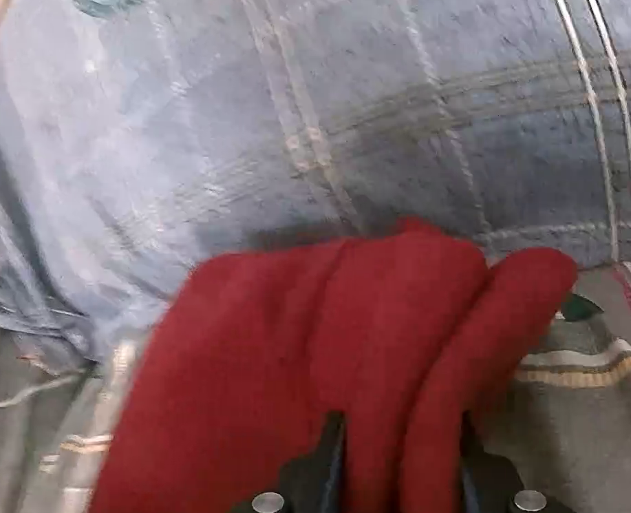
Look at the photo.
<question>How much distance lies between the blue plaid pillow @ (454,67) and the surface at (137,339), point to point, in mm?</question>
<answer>352</answer>
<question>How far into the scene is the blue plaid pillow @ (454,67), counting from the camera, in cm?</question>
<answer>17.5</answer>
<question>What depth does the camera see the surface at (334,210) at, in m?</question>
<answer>0.241</answer>
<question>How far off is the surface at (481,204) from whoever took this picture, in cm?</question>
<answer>20.6</answer>
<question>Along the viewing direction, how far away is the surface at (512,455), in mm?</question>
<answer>134</answer>
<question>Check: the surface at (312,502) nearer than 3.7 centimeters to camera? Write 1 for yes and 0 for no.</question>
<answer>0</answer>
